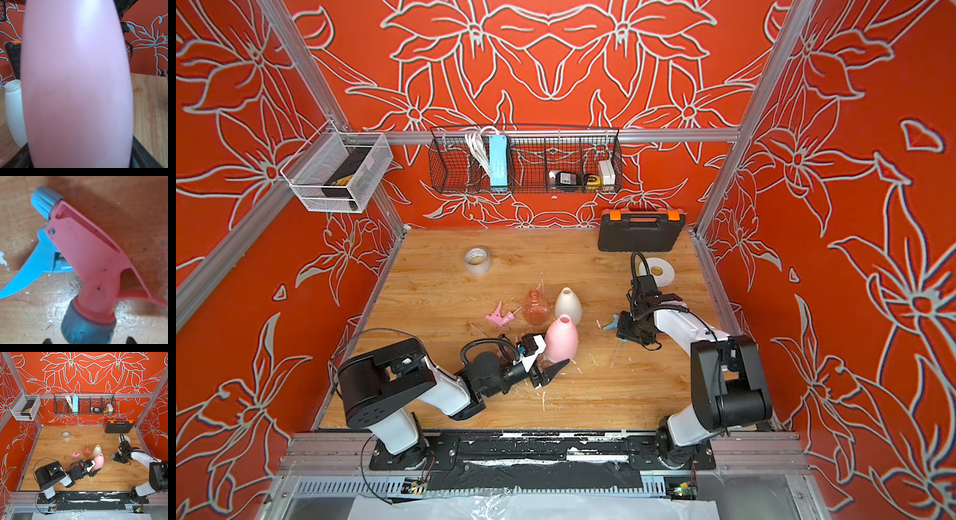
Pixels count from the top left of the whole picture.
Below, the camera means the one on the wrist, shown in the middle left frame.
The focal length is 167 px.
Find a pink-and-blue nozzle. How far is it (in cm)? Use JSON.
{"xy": [88, 256], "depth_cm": 8.8}
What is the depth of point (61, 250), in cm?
9.0
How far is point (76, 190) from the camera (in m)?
0.100
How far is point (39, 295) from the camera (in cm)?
12.8
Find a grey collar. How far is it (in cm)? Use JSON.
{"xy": [87, 331], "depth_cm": 8.4}
